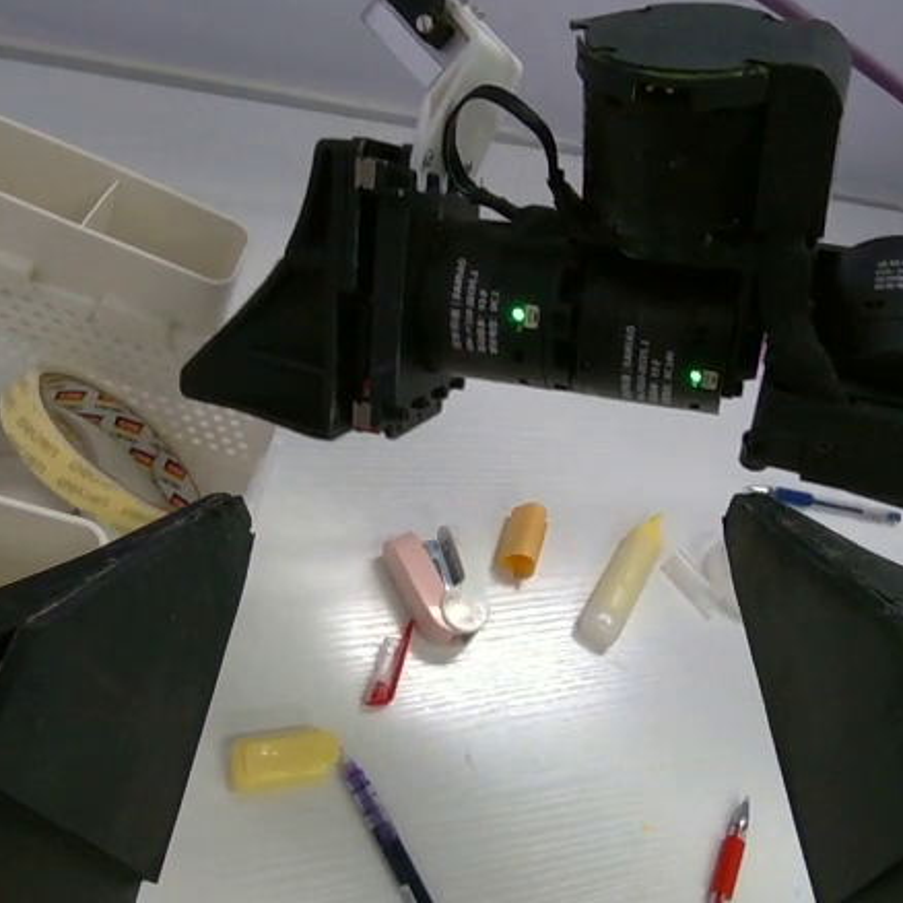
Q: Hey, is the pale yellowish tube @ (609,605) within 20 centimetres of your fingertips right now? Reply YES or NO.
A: NO
